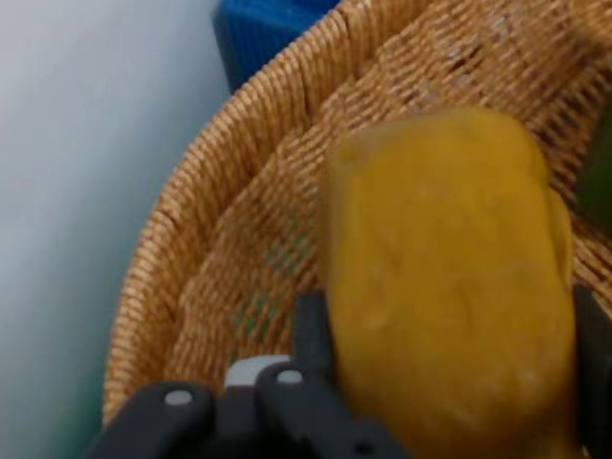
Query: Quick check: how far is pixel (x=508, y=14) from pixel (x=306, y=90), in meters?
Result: approximately 0.082 meters
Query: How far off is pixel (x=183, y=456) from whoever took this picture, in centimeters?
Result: approximately 13.5 centimeters
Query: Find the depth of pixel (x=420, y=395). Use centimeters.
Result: approximately 16.1 centimeters
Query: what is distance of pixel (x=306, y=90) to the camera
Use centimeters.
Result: approximately 29.3 centimeters
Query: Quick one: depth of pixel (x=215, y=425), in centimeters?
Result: approximately 14.4 centimeters
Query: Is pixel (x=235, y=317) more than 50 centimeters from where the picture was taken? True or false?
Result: false
